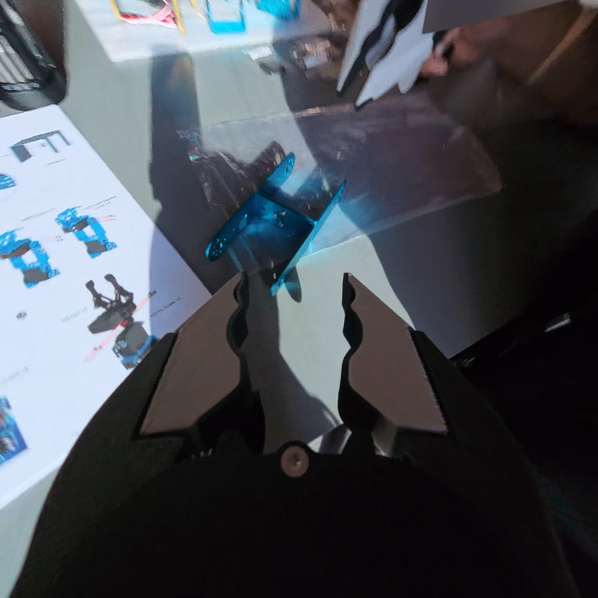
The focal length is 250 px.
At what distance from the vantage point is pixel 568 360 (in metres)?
0.147

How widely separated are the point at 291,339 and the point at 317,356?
0.022 m

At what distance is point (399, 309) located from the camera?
0.202 metres

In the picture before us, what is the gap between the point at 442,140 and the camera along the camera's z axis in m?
0.299

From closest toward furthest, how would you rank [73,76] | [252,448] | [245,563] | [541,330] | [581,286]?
[245,563] < [252,448] < [541,330] < [581,286] < [73,76]

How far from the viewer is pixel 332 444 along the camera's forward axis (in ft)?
0.536

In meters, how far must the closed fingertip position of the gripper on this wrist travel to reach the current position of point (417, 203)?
0.176

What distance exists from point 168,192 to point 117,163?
55 mm

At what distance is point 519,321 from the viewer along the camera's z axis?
213mm

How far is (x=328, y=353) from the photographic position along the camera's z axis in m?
0.181

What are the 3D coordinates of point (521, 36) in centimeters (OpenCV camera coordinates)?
(23.4, -27.5, 26.3)

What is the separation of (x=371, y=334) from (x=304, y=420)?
99mm

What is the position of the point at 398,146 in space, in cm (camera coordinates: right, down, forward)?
(11.3, -17.3, 28.5)

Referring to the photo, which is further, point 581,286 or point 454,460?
point 581,286

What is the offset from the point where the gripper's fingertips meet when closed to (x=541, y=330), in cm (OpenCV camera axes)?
(18.2, 3.8, 3.6)

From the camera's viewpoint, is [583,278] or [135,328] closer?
[135,328]

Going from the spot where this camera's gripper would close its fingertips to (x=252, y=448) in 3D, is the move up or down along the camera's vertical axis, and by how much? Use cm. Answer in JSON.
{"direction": "down", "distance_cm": 10.4}

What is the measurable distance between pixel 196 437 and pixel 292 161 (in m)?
0.238

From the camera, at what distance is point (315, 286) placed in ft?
0.660

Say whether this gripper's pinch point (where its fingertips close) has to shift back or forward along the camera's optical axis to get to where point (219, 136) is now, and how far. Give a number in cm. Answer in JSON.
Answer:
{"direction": "forward", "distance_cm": 10.0}

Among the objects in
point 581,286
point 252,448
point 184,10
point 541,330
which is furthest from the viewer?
point 184,10

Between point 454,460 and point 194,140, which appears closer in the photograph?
point 454,460

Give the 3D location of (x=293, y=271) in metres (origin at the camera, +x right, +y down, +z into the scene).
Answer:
(-0.005, -0.022, 0.203)

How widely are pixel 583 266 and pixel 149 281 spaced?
15.42 inches

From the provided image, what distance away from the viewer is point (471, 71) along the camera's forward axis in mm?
375

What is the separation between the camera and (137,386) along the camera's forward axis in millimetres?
71

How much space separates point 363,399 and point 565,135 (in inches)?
19.83
